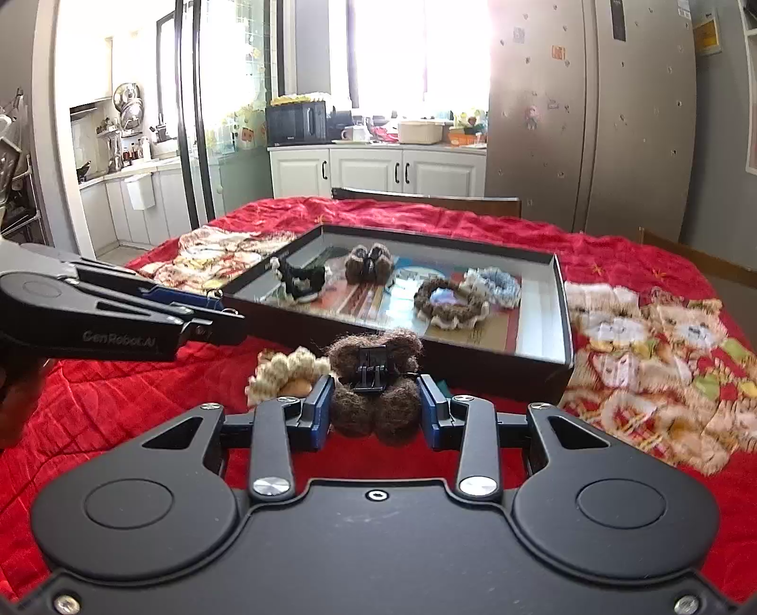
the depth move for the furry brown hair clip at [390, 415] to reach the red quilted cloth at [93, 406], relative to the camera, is farther
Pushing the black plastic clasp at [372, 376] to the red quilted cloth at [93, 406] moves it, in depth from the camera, farther
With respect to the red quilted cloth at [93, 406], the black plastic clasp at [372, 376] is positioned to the right in the frame.
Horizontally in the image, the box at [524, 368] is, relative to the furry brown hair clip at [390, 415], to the right.
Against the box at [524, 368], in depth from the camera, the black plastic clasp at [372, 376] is closer.
